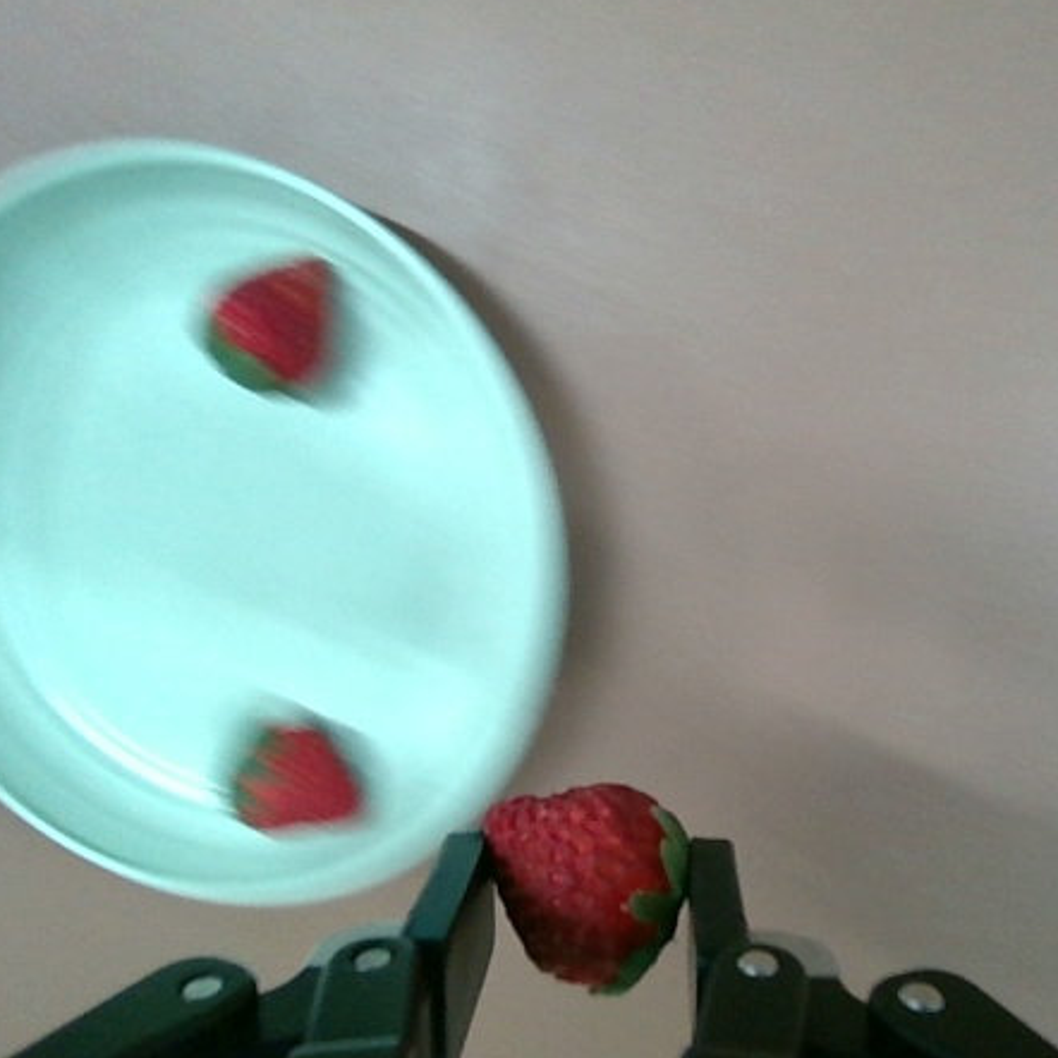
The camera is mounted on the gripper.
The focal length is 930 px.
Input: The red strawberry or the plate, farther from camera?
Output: The more distant is the plate.
